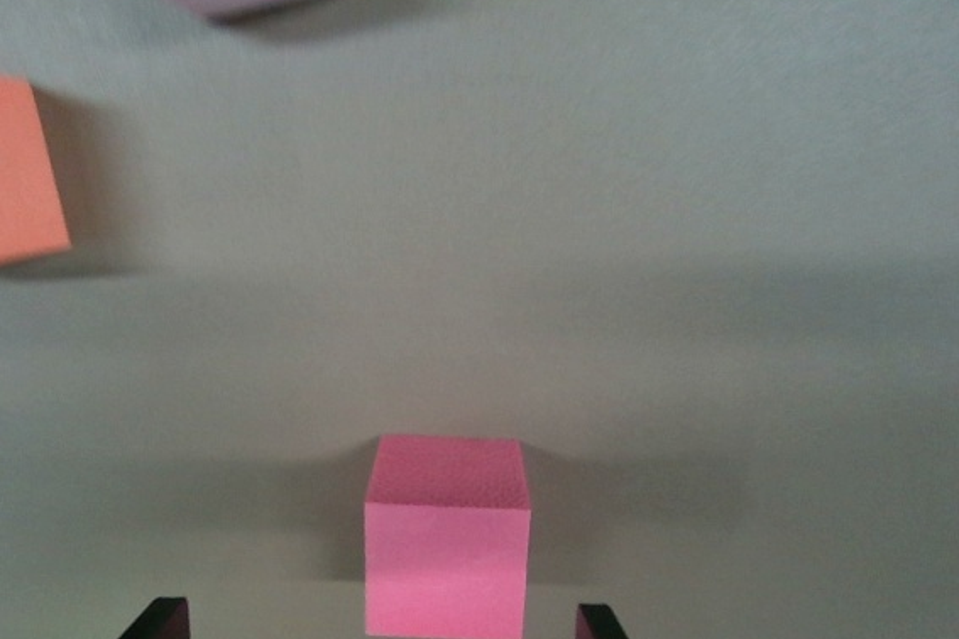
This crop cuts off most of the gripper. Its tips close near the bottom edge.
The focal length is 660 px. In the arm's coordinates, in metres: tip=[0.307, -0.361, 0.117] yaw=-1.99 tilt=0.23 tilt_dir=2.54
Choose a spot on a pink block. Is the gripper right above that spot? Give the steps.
Pink block: pixel (449, 538)
Spot straight below the gripper: (403, 502)
Error right in the image: about 0.016 m
Error up in the image: about -0.012 m
Image right, in the arm's axes = (cos(yaw), sin(yaw)) = (cos(-1.99), sin(-1.99)) = (-0.407, -0.913)
Image up, in the arm's axes = (-sin(yaw), cos(yaw)) = (0.913, -0.407)
Move = error right * image right + error up * image up = 0.016 * (-0.407, -0.913) + (-0.012) * (0.913, -0.407) = (-0.017, -0.010) m
New position = tip + move = (0.307, -0.361) + (-0.017, -0.010) = (0.290, -0.371) m
Length of the move = sqrt((-0.017)^2 + (-0.010)^2) = 0.01972 m
Lined up (within 0.02 m)? 0.01972 < 0.02, so yes
